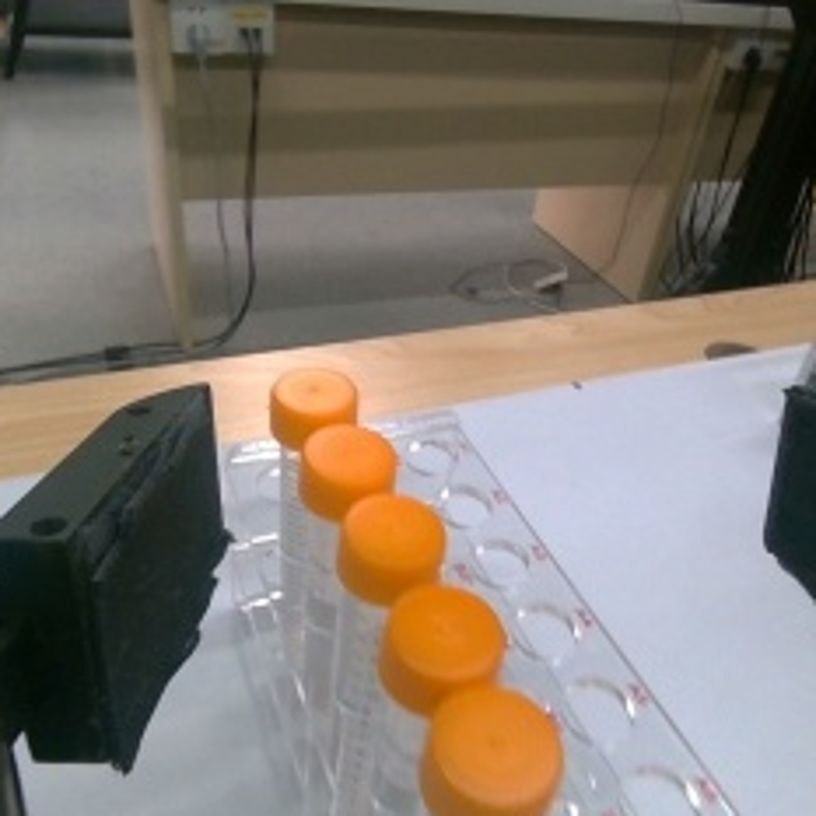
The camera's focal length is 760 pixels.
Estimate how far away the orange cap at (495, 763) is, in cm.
11.4
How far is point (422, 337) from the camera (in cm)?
48.3
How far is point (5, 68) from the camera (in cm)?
325.2
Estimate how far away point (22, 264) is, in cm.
189.3
